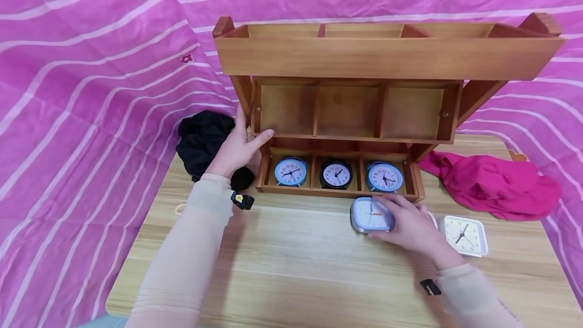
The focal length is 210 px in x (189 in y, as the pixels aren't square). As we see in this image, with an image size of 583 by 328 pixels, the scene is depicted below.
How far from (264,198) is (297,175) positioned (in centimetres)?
11.5

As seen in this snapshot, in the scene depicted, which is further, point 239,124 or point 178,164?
point 178,164

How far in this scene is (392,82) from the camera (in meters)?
0.395

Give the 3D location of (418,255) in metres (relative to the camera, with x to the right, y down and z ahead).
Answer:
(0.295, 0.243, 0.505)

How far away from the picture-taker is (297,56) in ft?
0.893

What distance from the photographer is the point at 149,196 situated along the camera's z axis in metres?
0.591

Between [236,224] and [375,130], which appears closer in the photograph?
[375,130]

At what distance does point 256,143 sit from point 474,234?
0.539 metres

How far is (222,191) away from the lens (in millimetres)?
365

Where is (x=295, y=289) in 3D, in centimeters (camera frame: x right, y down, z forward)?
(0.2, 30.6, 46.7)

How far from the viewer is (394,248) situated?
0.510 metres

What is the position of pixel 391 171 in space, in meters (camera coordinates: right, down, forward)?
(0.261, 0.022, 0.570)

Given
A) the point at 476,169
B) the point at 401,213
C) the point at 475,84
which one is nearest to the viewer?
the point at 475,84

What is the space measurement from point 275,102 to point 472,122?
1.898ft

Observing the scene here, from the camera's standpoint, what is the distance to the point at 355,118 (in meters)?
0.461

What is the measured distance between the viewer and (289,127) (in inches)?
18.67

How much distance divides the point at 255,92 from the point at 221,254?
0.426m

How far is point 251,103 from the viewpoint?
0.424 meters

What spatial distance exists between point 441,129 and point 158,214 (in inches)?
28.27

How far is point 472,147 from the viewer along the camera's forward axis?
0.638m

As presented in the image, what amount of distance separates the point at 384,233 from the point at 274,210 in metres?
0.275

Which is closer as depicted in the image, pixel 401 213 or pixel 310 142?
pixel 401 213

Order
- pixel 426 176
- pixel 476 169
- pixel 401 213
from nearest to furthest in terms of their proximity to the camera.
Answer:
1. pixel 401 213
2. pixel 476 169
3. pixel 426 176
